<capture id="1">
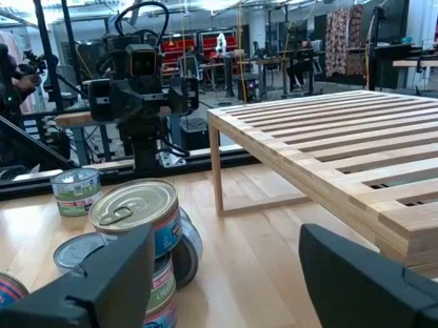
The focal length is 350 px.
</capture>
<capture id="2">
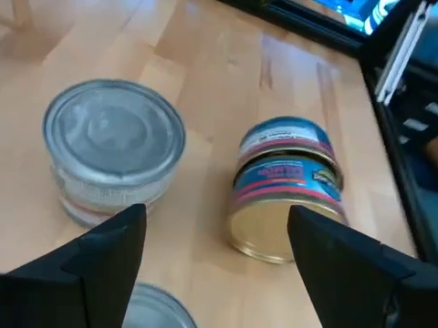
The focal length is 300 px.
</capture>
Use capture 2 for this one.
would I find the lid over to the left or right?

Left.

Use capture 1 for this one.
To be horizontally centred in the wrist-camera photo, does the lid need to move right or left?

Right.

